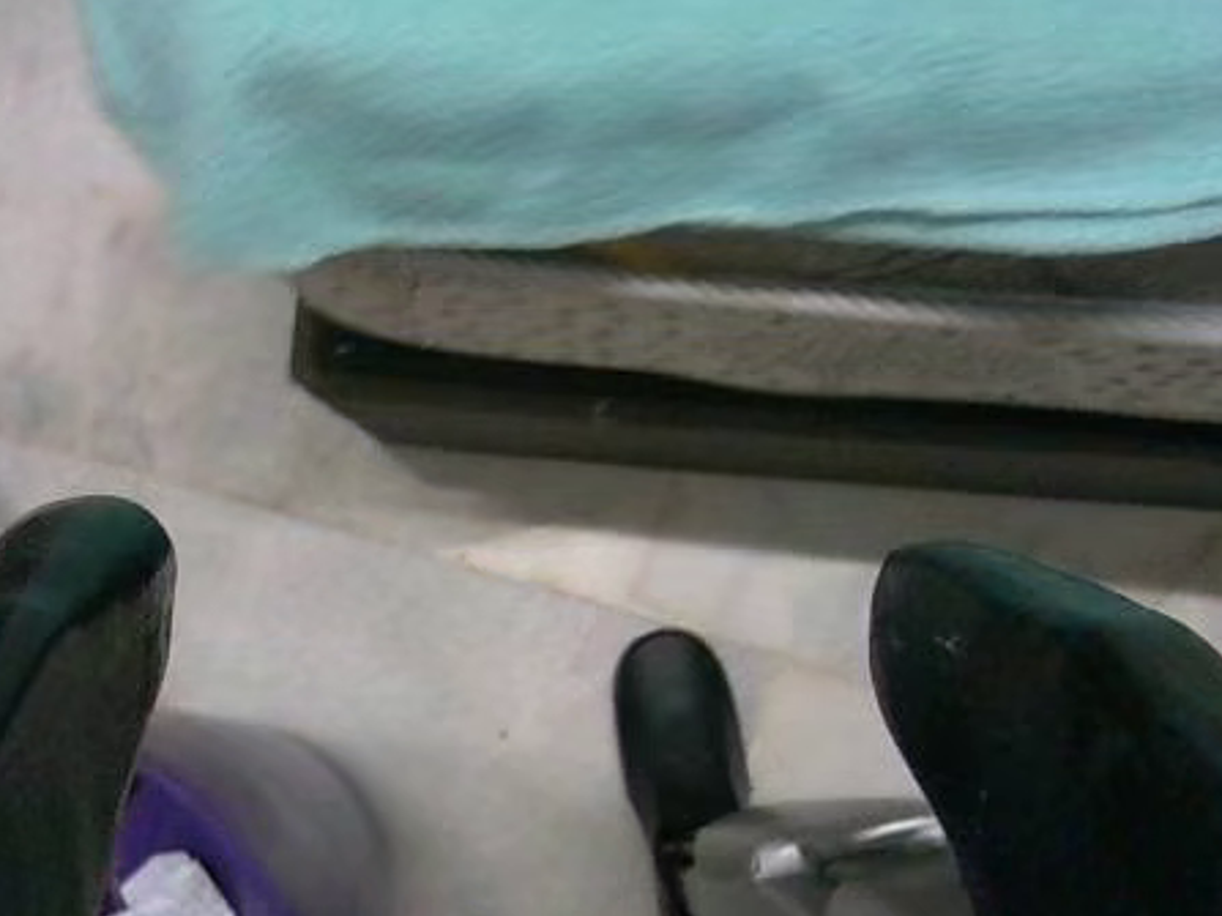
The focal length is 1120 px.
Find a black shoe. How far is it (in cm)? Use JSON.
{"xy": [682, 758], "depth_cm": 58.2}
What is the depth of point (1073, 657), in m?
0.075
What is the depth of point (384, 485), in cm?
67.6
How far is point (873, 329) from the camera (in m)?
0.311
